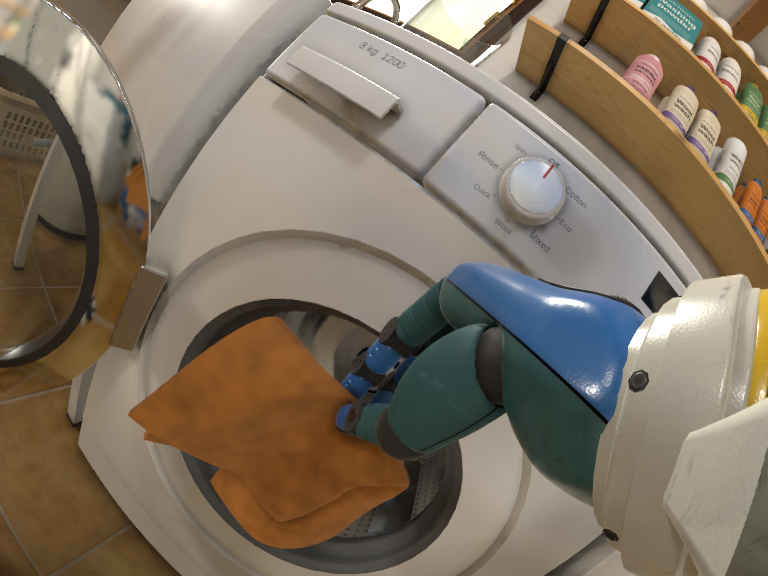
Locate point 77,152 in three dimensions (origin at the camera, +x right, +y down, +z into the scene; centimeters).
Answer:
(-25.3, -11.2, 17.3)

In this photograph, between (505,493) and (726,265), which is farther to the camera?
(726,265)

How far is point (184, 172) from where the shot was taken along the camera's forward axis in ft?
1.169

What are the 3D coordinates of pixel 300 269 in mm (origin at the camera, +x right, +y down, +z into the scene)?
(-75, -17, 289)

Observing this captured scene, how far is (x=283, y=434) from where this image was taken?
16.6 cm

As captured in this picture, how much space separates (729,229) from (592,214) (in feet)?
2.629

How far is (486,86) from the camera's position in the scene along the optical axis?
242 millimetres

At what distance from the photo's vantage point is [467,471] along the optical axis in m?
0.262

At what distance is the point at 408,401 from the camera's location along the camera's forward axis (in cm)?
9.4

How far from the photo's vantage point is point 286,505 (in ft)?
0.561

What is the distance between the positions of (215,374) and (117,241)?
0.708 feet

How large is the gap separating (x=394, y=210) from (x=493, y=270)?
6.48 inches

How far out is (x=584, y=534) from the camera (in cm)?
22.7

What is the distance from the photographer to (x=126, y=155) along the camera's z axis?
0.205m

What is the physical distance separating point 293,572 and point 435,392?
422mm

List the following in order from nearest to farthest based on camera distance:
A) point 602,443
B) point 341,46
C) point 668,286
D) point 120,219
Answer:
point 602,443, point 668,286, point 120,219, point 341,46

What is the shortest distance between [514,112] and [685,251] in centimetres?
91.4

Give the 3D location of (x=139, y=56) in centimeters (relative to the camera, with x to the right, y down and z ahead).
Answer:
(-39.6, -37.5, 33.6)

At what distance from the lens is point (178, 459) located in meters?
0.331

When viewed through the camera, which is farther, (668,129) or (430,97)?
(668,129)

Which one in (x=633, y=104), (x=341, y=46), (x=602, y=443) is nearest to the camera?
(x=602, y=443)

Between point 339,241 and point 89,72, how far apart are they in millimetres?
267

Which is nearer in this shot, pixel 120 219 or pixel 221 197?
pixel 120 219
